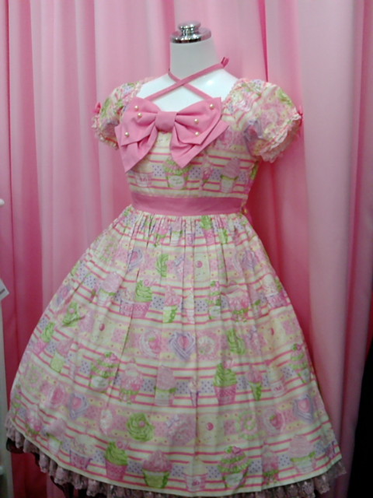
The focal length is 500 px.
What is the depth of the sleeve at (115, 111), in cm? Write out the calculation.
Edge pixels: (137, 81), (110, 145)
Real size ~ 17.8 cm
Apparent size = sqrt((137 - 110)**2 + (145 - 81)**2) = 69 px
Depth = focal length * real size / apparent size = 500 * 17.8 / 69 = 129.0 cm
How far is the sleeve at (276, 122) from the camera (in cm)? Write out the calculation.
Edge pixels: (271, 83), (271, 162)
Real size ~ 17.4 cm
Apparent size = 162 - 83 = 79 px
Depth = focal length * real size / apparent size = 500 * 17.4 / 79 = 110.1 cm
